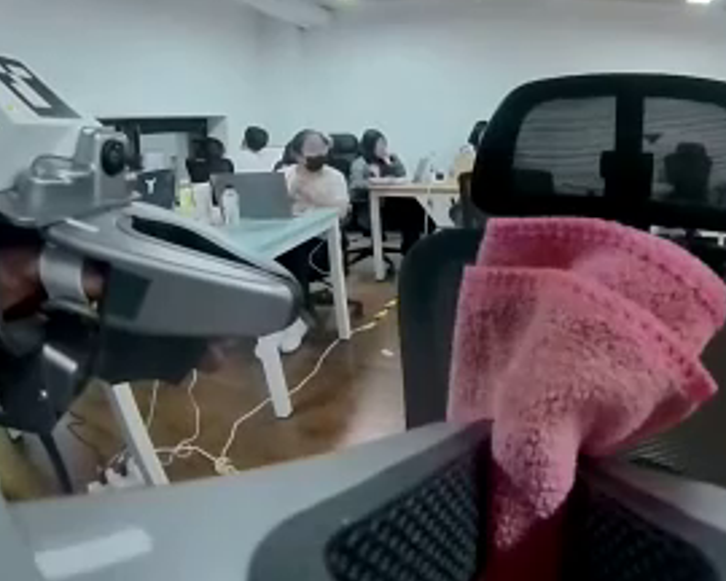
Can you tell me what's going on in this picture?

A gripper holds up a fluffy piece of fabric in an office where several people sit at desks among black chairs.

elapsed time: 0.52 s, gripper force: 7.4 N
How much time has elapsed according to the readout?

The elapsed time is 0.52 s.

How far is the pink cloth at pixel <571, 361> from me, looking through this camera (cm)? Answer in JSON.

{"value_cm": 8.3}

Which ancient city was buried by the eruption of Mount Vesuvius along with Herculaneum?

Pompeii was buried along with Herculaneum in 79 AD.

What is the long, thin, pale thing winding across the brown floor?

It's a cable.

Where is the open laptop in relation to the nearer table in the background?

On top of it

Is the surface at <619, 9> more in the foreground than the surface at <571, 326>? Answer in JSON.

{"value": false}

